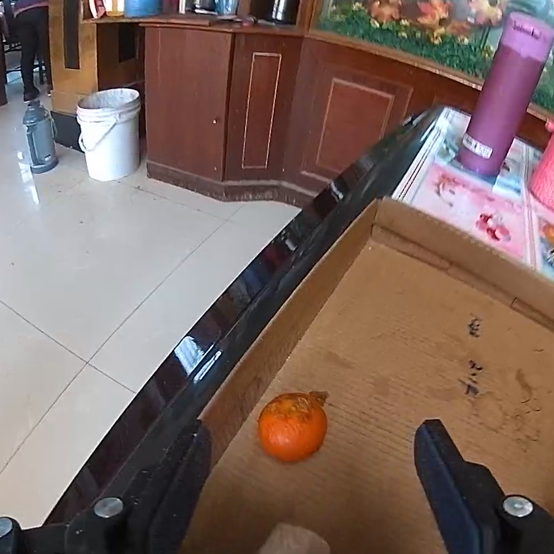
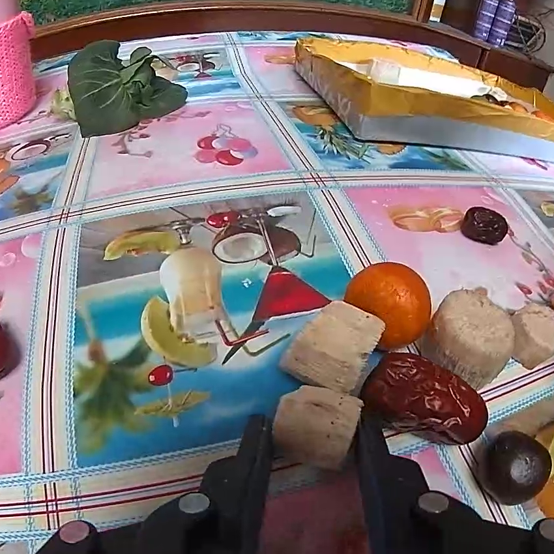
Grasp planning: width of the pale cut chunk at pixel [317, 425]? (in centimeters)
2.3 cm
